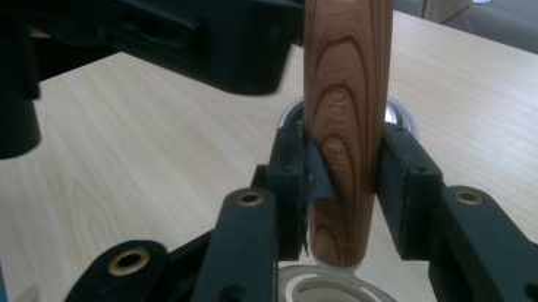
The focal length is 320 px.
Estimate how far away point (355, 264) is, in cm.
11.1
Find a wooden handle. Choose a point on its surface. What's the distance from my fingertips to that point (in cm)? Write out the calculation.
Where the fingertips would meet: at (335, 150), depth ≈ 11.2 cm
Wooden handle: at (348, 27), depth ≈ 7.9 cm
Forward = object depth − fingertip depth = 7.9 − 11.2 = -3.3 cm
Right of the fingertips ≈ 0.1 cm
Down from the fingertips ≈ -3.3 cm
Straight-line distance = √(forward² + right² + down²) = √((-3.3)² + 0.1² + (-3.3)²) = 4.7 cm
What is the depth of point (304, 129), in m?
0.096
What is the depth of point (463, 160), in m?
0.309
